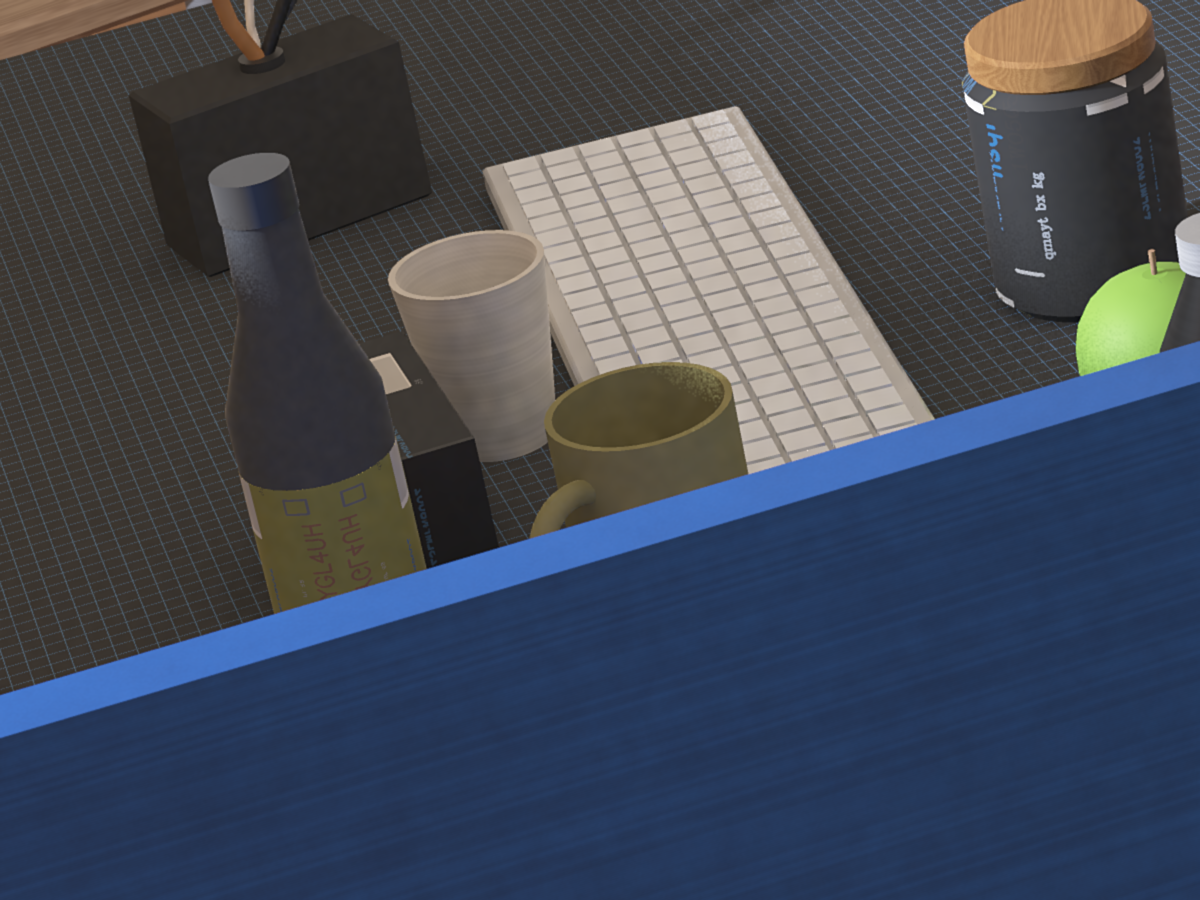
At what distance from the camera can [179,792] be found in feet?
3.226

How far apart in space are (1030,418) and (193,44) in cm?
141.6

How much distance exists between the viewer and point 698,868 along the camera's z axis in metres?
1.028

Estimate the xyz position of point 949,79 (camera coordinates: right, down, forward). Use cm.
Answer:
(17.2, -18.3, 212.5)

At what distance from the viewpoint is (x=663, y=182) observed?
2.032m

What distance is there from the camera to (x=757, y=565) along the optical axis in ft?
3.281

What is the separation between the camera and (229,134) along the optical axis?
2054 mm

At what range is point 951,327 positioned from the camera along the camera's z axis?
1.873 metres

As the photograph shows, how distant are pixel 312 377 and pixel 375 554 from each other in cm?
7.5

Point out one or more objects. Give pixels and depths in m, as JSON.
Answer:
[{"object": "bottle", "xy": [305, 407], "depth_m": 1.572}, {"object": "cup", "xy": [483, 333], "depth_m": 1.804}]

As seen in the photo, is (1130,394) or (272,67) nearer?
(1130,394)

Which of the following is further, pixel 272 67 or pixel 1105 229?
pixel 272 67

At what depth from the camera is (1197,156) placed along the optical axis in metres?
1.987

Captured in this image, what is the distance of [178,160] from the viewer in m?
2.046

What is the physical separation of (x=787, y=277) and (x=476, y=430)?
0.171 m

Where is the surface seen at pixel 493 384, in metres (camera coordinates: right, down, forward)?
(-0.045, -0.028, 1.817)

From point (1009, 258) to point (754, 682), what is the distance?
2.831 feet

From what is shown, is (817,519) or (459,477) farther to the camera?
(459,477)
